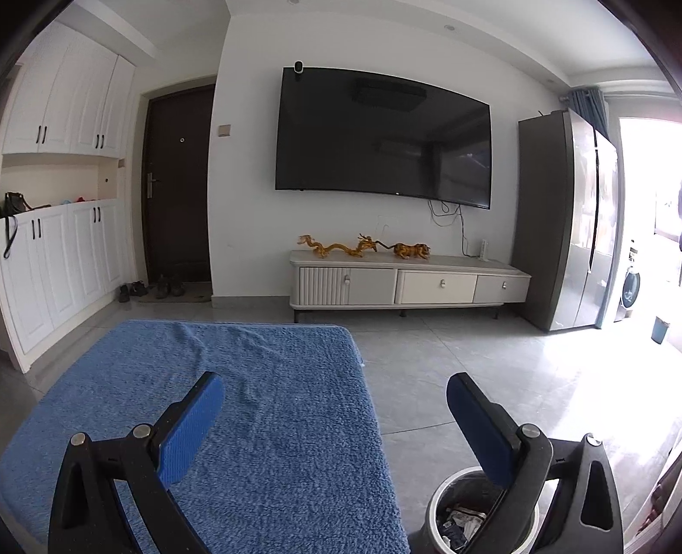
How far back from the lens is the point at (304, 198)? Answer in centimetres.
around 164.3 centimetres
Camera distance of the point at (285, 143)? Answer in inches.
around 58.6 inches
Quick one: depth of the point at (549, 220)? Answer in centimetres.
around 153.3 centimetres
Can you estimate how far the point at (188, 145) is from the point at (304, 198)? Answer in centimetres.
around 141.7 centimetres
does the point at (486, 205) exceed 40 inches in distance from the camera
yes
